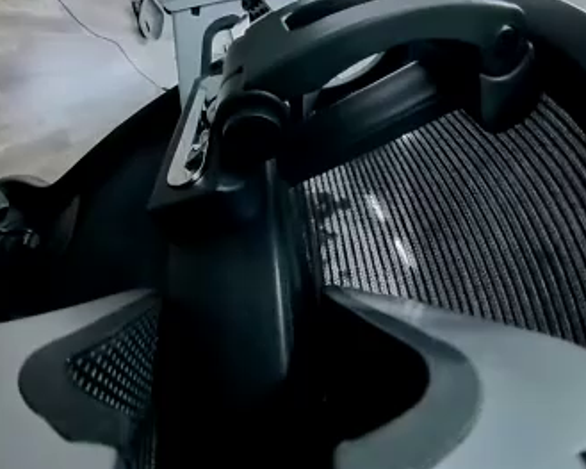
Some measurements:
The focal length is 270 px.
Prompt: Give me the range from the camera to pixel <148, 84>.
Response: Roughly 2219mm

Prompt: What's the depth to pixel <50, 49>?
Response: Roughly 1020mm

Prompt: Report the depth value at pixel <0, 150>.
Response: Roughly 814mm

